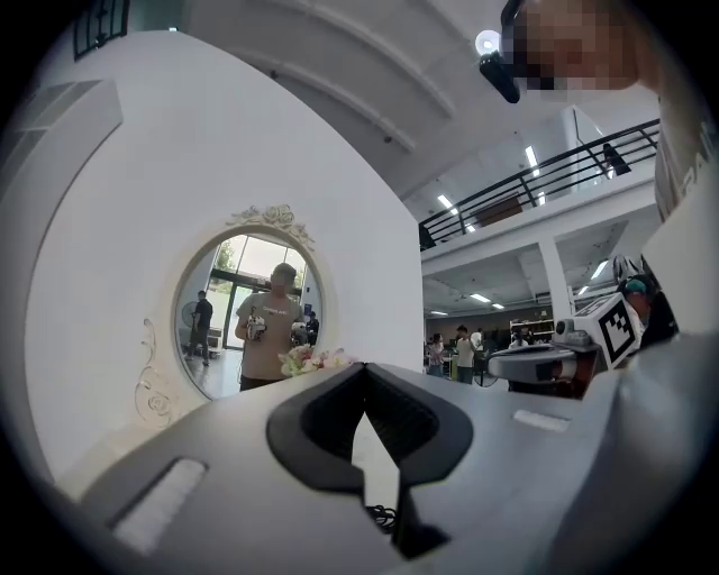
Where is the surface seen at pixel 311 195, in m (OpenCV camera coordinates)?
(-0.201, -0.356, 0.623)

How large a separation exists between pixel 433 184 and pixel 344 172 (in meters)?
4.670

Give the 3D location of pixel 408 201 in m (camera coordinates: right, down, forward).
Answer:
(1.457, -2.593, 4.911)

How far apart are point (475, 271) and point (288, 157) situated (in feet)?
11.281

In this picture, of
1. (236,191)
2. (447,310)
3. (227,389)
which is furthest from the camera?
(447,310)

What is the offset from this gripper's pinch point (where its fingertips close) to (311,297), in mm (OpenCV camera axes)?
(-180, -9, 458)

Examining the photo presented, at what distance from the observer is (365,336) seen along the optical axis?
65.6cm

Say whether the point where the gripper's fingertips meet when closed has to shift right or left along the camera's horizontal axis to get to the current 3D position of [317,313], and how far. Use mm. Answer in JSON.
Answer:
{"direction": "left", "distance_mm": 160}

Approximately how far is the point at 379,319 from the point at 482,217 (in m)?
2.955

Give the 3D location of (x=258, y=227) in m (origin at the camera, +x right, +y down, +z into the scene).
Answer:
(-0.329, -0.182, 0.481)

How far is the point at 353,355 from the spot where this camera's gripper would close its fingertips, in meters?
0.535

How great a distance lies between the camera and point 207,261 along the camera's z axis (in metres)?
0.403

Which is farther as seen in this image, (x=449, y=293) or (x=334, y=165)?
(x=449, y=293)

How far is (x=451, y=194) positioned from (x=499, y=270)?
293.4cm

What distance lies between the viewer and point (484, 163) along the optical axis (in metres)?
3.173

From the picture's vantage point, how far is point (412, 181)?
4021 mm

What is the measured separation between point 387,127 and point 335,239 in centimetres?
416.0

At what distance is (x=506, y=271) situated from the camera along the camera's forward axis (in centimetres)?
273.4

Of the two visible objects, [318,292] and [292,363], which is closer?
[292,363]

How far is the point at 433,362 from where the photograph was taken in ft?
13.795

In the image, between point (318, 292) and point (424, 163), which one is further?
point (424, 163)

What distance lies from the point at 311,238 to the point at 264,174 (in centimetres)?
31.6

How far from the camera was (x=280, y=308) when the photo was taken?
0.512 m

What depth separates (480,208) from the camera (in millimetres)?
2708

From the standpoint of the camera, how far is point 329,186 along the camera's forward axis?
0.695 m

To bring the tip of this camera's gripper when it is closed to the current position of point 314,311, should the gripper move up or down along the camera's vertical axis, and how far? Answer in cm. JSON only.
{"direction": "down", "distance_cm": 4.0}

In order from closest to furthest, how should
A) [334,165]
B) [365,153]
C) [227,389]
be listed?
1. [227,389]
2. [334,165]
3. [365,153]
